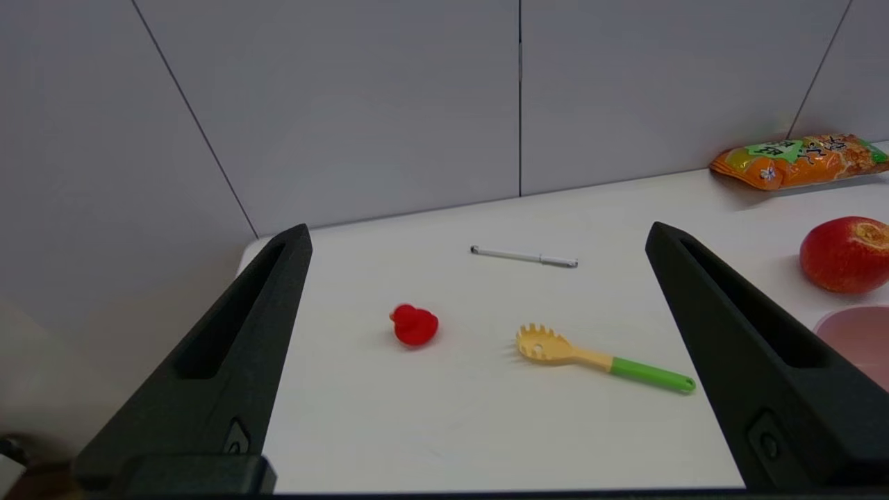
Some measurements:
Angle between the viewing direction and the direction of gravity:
48 deg
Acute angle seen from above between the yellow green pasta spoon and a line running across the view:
29 deg
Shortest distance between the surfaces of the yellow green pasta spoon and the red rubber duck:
8.8 centimetres
